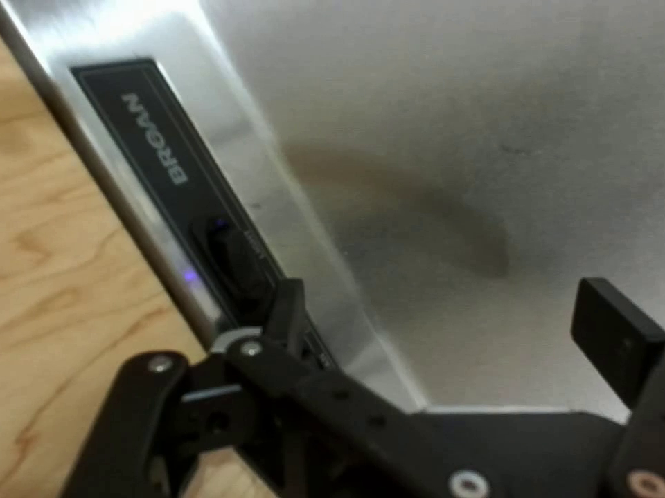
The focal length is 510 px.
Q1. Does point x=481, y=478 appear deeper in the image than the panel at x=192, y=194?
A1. No.

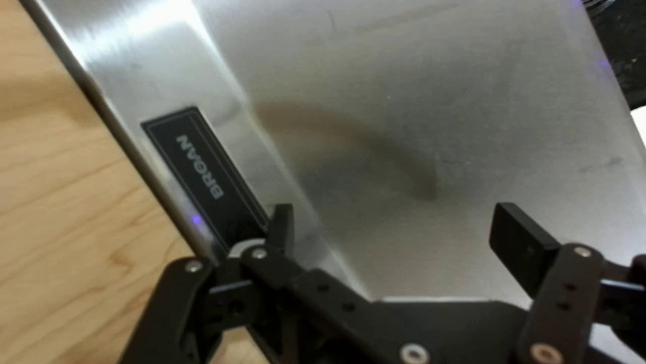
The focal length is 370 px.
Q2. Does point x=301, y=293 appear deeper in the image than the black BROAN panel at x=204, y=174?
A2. No.

